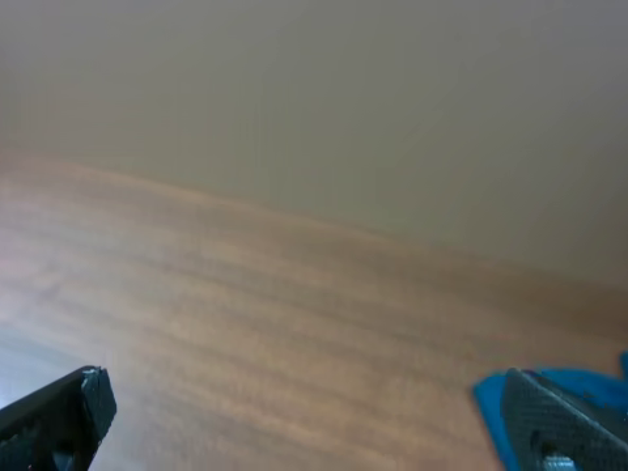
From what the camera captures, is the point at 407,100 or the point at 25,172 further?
the point at 25,172

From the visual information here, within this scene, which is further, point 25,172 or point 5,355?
point 25,172

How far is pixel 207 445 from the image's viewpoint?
0.30 metres

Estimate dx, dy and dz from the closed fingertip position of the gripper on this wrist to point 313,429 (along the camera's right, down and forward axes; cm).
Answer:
(0.1, 11.2, 22.4)

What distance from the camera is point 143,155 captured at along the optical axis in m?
0.71

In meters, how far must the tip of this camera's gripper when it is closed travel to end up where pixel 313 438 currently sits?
0.25

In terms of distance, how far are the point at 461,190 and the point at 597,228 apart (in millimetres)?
176

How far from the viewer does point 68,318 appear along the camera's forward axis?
0.39 meters

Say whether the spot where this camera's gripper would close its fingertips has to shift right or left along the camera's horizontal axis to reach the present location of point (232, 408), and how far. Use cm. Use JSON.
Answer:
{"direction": "left", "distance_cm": 6.2}

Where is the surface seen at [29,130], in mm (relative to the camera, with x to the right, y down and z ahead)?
(-520, -193, 760)

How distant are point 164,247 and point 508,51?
477 millimetres

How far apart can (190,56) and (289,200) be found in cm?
25.6

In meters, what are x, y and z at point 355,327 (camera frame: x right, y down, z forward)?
(0.042, 0.094, 0.434)

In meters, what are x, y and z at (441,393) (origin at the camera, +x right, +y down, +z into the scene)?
(0.110, 0.136, 0.367)

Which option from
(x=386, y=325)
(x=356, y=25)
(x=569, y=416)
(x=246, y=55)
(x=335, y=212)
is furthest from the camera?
(x=335, y=212)

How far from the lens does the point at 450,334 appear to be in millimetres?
442

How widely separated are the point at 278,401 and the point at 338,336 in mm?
101

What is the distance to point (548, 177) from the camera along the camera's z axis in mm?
541

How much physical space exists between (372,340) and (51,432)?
0.37m

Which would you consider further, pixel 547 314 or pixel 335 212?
pixel 335 212

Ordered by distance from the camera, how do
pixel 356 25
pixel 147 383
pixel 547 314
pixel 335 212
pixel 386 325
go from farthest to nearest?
pixel 335 212, pixel 356 25, pixel 547 314, pixel 386 325, pixel 147 383

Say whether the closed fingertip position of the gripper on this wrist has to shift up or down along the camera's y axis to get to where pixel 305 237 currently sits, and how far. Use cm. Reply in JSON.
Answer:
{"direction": "up", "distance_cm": 3.2}

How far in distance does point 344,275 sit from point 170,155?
1.214ft

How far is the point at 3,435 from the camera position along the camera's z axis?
0.206ft

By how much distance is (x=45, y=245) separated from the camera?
50.3cm

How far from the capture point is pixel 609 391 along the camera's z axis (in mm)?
365

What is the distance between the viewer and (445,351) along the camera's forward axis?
41.8 centimetres
